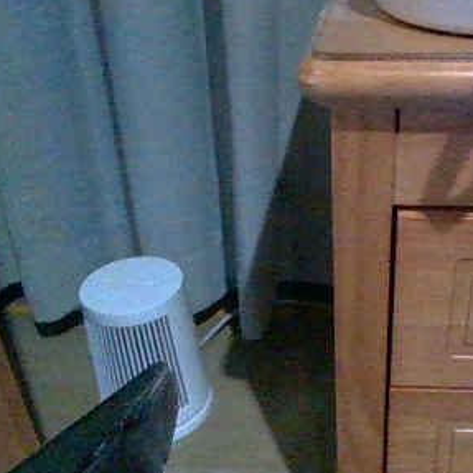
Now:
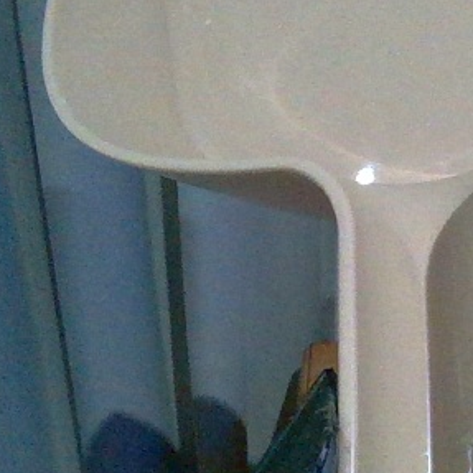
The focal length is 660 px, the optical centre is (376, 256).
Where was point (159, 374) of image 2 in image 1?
[187, 64]
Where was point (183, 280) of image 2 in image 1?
out of view
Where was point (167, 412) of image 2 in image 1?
[196, 107]
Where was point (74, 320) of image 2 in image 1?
out of view
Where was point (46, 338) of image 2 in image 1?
[74, 20]
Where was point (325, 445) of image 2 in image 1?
on the gripper
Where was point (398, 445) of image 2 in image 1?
moved
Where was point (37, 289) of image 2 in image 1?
out of view
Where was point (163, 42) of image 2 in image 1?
out of view
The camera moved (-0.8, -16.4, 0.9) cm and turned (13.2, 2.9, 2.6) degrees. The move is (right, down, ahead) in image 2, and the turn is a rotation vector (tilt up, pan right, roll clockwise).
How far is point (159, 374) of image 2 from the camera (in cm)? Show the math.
Match in image 1: (187, 64)
Lens distortion: small
Corrected for the turn = (187, 64) rotated by (-13.2, -2.9, -2.6) degrees = (153, 229)
Disparity in y = 229 - 374 = -145 px
Pixels from centre = 229 - 256 = -27 px
Depth = (focal length * move down - pixels from centre * move ahead) / disparity = (660 * (-16.4) - (-27) * 0.9) / (-145) = (-10824 - (-24.3)) / (-145) = -10799.7 / (-145) = 74.5 cm
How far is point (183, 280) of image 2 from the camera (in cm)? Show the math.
Match in image 1: out of view, so can't triangulate
Depth: about 67.7 cm
